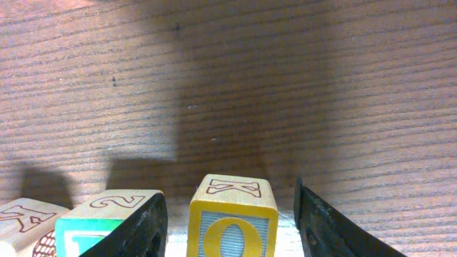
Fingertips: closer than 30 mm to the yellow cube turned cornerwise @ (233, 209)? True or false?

True

